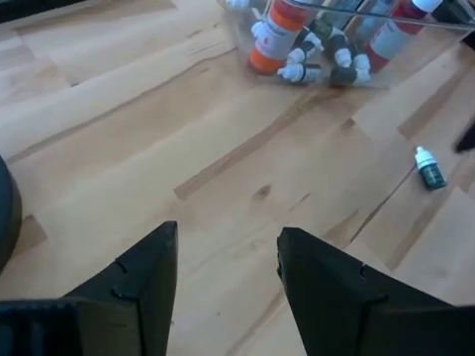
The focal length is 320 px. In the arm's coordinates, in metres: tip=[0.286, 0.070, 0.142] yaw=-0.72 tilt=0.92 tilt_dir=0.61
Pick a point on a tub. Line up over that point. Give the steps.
Tub: pixel (378, 74)
Where the gripper would land: (157, 305)
Offset right in the picture ~ 0.245 m
Offset up in the picture ~ 0.272 m
Picture right, in the arm's axes = (cos(yaw), sin(yaw)) = (cos(-0.72), sin(-0.72)) = (0.752, -0.659)
Picture up, in the arm's axes = (-sin(yaw), cos(yaw)) = (0.659, 0.752)
Move = offset right * picture right + offset up * picture up = 0.245 * (0.752, -0.659) + 0.272 * (0.659, 0.752) = (0.363, 0.043) m
New position = tip + move = (0.286, 0.070) + (0.363, 0.043) = (0.649, 0.113) m
Distance to move = sqrt(0.363**2 + 0.043**2) = 0.366 m
Lined up to begin with (within 0.02 m)? 0.366 >= 0.02, so no
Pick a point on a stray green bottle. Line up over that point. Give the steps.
Stray green bottle: pixel (427, 169)
Where the gripper would land: (157, 305)
Offset right in the picture ~ 0.271 m
Offset up in the picture ~ 0.143 m
Picture right, in the arm's axes = (cos(yaw), sin(yaw)) = (cos(-0.72), sin(-0.72)) = (0.752, -0.659)
Picture up, in the arm's axes = (-sin(yaw), cos(yaw)) = (0.659, 0.752)
Move = offset right * picture right + offset up * picture up = 0.271 * (0.752, -0.659) + 0.143 * (0.659, 0.752) = (0.298, -0.071) m
New position = tip + move = (0.286, 0.070) + (0.298, -0.071) = (0.584, -0.001) m
Distance to move = sqrt(0.298**2 + (-0.071)**2) = 0.306 m
Lined up to begin with (within 0.02 m)? 0.306 >= 0.02, so no
